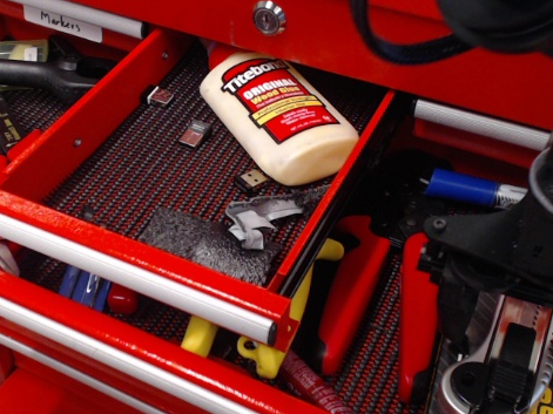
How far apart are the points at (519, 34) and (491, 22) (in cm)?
1.0
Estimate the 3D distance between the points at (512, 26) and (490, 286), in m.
0.180
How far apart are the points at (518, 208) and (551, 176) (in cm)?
5.0
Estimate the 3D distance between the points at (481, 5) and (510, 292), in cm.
18.4
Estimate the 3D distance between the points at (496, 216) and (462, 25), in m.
0.155
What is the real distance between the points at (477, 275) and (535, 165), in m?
0.064
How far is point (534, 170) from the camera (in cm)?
25.5
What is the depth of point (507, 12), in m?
0.146
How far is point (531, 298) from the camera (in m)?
0.303
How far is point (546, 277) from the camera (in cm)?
27.9
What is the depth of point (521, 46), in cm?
15.0
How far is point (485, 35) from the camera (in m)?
0.156
